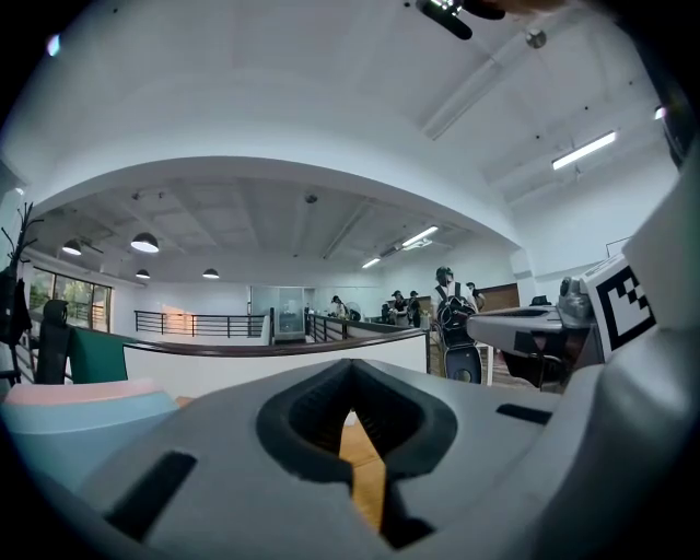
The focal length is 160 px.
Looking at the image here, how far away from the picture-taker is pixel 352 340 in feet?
3.001

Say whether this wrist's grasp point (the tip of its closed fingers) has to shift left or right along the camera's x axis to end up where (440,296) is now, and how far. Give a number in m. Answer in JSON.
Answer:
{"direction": "right", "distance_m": 0.850}

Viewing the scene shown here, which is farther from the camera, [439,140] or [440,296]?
[439,140]

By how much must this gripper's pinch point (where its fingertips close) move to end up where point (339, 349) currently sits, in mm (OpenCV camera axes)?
(-56, 315, 700)

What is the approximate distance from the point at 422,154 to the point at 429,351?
2.109 m

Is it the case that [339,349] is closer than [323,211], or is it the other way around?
[339,349]

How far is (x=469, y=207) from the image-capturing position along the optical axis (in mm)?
1760

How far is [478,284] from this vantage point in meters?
3.787

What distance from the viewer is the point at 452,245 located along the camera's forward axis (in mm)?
4520

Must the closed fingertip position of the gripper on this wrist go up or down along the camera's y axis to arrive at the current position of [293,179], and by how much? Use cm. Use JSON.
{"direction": "up", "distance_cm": 79.7}

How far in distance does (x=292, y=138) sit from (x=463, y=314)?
6.409 ft

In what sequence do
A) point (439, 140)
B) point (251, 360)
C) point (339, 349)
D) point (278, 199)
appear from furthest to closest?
point (278, 199) > point (439, 140) > point (339, 349) > point (251, 360)

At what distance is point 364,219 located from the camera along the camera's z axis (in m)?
4.179

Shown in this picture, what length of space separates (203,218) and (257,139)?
405.0 cm

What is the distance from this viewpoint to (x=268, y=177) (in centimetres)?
104.3

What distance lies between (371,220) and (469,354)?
12.666 ft

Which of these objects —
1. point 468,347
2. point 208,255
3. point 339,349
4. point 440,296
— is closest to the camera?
point 339,349

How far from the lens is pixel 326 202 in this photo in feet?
11.806

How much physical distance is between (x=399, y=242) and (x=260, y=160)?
4402 millimetres

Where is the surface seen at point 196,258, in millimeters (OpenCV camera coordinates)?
(-5291, -677, 4501)

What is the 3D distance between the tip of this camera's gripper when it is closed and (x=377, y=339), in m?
0.881

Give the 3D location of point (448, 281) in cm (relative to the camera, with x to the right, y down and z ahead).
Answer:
(101.7, 3.6, 152.7)

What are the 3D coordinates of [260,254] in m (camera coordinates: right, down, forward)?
(-3.152, -0.857, 5.477)

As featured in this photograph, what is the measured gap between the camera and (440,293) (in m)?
1.457

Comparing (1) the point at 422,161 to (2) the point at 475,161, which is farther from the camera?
(2) the point at 475,161

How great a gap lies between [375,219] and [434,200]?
2.889 m

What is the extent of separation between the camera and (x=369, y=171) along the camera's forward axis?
118.8cm
